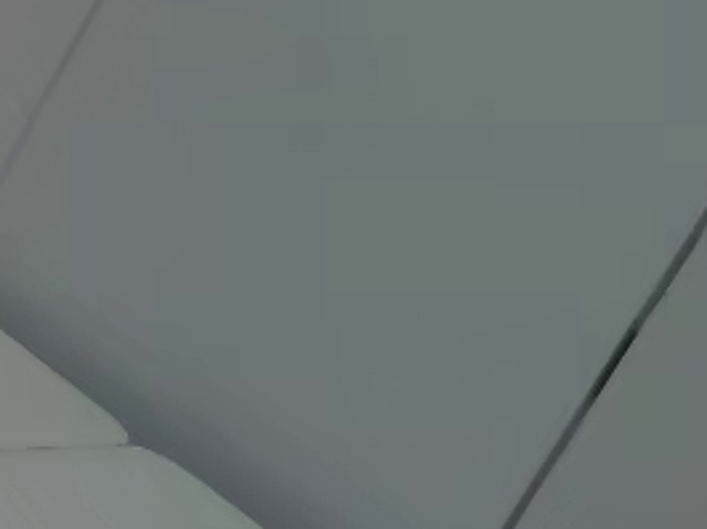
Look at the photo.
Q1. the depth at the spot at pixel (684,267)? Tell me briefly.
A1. 86.6 cm.

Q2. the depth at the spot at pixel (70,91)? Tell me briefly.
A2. 99.6 cm.

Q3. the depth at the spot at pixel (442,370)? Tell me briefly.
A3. 90.4 cm.

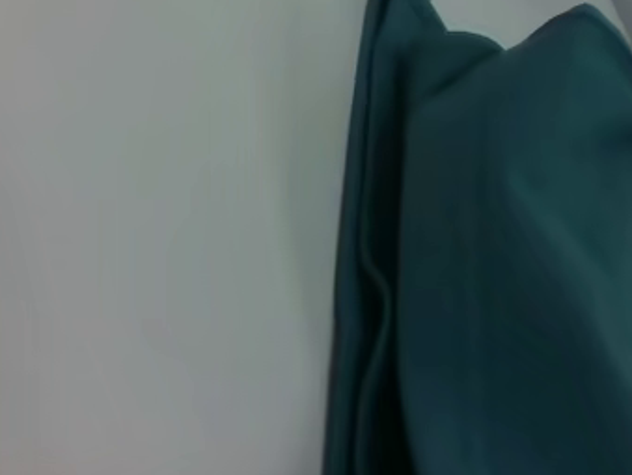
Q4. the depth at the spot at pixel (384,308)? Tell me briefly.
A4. 27.5 cm.

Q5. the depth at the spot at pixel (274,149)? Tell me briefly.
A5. 27.0 cm.

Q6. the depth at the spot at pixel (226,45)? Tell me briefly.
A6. 27.1 cm.

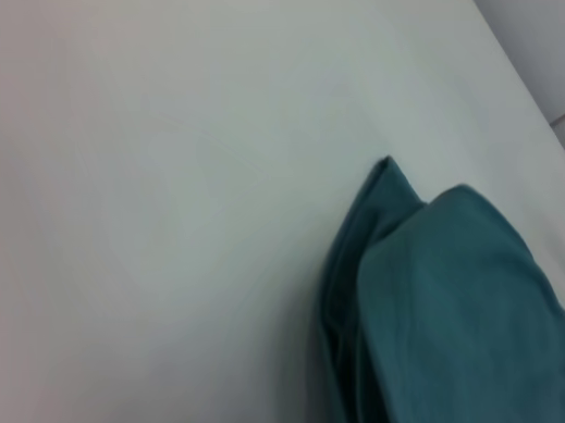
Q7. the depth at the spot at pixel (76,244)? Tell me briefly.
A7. 22.7 cm.

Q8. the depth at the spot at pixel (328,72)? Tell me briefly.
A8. 42.8 cm.

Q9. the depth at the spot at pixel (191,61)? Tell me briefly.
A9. 32.8 cm.

